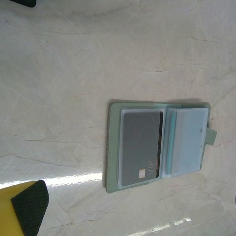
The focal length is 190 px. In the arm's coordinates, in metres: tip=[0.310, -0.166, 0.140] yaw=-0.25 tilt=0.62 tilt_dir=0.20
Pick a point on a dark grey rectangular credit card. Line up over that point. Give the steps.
Dark grey rectangular credit card: at (140, 147)
Where the gripper would land: (75, 133)
Error right in the picture ≈ 0.070 m
Error up in the picture ≈ -0.025 m
Picture right, in the arm's axes = (cos(yaw), sin(yaw)) = (cos(-0.25), sin(-0.25)) = (0.969, -0.247)
Picture up, in the arm's axes = (-sin(yaw), cos(yaw)) = (0.247, 0.969)
Move = error right × picture right + error up × picture up = 0.070 × (0.969, -0.247) + (-0.025) × (0.247, 0.969) = (0.062, -0.042) m
Goal = tip + move = (0.310, -0.166) + (0.062, -0.042) = (0.372, -0.208) m
Length of the move = √(0.062² + (-0.042)²) = 0.075 m
Lined up to begin with (within 0.02 m)? 0.075 ≥ 0.02, so no
